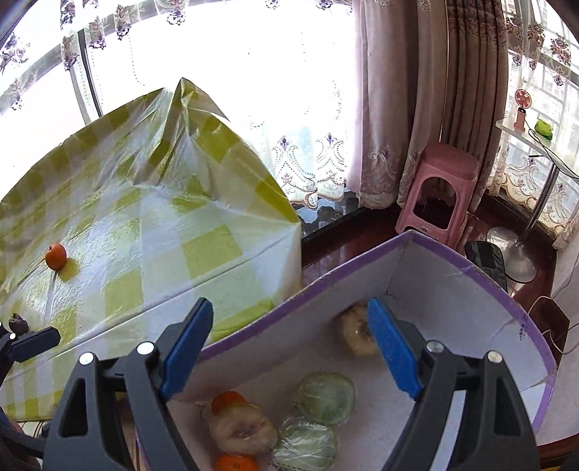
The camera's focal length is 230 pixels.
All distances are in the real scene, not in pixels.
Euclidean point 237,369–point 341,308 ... 0.125 m
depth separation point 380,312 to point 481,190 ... 0.929 m
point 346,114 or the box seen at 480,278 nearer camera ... the box seen at 480,278
